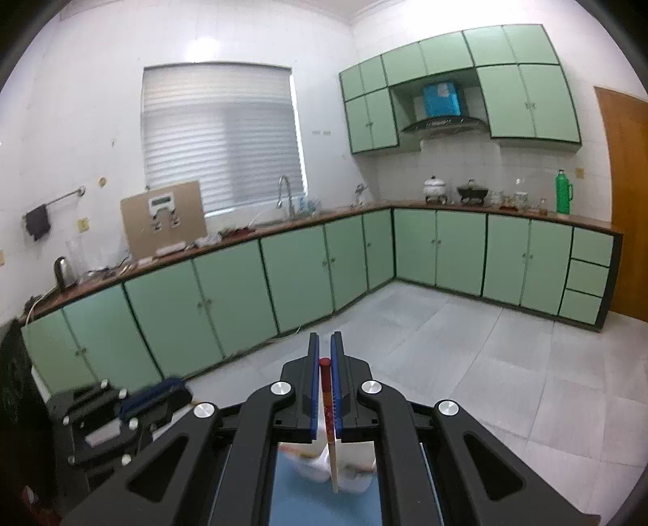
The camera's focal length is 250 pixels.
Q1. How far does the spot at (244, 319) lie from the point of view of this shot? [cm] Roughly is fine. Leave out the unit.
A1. 151

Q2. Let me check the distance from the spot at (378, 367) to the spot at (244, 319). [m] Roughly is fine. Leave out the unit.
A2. 0.87

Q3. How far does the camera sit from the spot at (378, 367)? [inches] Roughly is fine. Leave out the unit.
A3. 53

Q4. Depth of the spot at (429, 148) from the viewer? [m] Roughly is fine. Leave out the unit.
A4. 2.23

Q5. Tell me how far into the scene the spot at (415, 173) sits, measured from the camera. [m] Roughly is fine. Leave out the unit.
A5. 2.48

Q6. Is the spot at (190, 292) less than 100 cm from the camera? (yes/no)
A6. No

